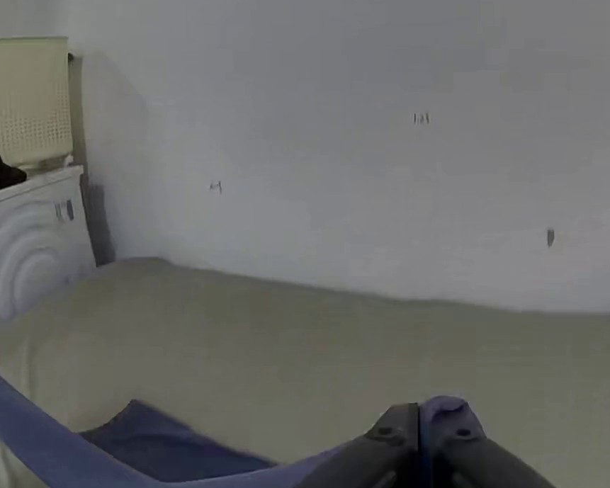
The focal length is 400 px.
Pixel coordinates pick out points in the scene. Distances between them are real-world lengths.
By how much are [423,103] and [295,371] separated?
678 millimetres

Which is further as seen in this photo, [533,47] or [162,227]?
[162,227]

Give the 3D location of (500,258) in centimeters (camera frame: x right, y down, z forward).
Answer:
(49.2, 3.9, 93.5)

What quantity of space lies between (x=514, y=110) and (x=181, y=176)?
1040 mm

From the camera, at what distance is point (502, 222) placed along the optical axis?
2.971 ft

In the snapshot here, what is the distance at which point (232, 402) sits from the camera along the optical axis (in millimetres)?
703

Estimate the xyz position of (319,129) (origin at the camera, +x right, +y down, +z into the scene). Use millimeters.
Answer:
(31, -304, 1052)

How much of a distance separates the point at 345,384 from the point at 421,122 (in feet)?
2.064

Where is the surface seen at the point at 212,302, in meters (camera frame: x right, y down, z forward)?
(-0.260, 0.159, 1.111)

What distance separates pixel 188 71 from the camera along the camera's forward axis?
119.4 cm

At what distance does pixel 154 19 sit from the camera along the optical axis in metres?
1.205

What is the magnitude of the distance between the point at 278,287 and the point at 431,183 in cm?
53.0

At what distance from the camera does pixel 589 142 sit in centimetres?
74.8

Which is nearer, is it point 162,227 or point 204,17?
point 204,17

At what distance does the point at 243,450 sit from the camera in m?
0.586

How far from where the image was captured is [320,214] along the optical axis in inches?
44.46

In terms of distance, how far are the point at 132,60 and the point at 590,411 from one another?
1644 millimetres

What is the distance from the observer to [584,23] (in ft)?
2.188

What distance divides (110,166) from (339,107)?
992mm

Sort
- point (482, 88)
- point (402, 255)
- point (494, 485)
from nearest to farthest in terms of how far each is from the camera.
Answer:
point (494, 485)
point (482, 88)
point (402, 255)

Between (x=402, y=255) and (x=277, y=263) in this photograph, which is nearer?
(x=402, y=255)

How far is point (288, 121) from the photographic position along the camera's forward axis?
3.566ft

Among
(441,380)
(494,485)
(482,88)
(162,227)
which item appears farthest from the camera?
(162,227)
